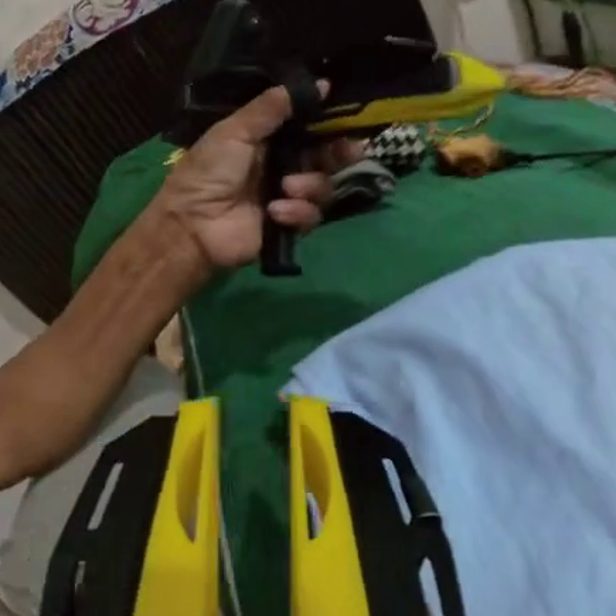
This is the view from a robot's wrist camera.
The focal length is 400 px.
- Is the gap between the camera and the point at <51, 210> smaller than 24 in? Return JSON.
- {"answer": false}
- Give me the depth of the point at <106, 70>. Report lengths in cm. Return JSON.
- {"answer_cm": 93.5}
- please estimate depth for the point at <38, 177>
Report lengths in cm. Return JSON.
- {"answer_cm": 100.9}
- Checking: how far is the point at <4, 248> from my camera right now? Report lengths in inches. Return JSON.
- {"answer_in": 41.9}
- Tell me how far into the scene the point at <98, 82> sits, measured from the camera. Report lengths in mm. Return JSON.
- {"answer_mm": 945}
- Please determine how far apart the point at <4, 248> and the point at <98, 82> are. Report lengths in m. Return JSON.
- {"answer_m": 0.591}
